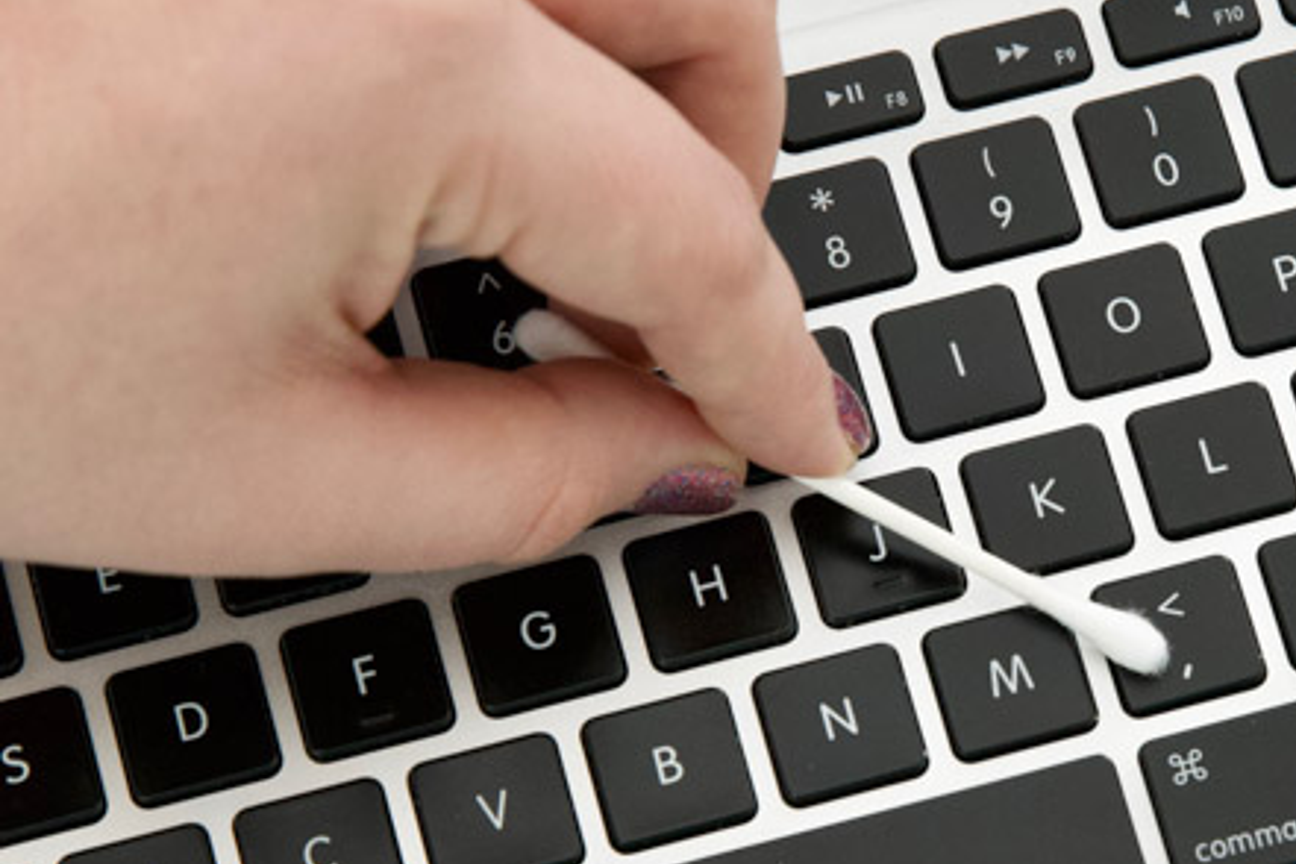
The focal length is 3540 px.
### Okay, and how long is the cotton swab stick? Roughly is fine.
76mm

### At what distance from the camera does the cotton swab stick appear? Roughly is fine.
368mm

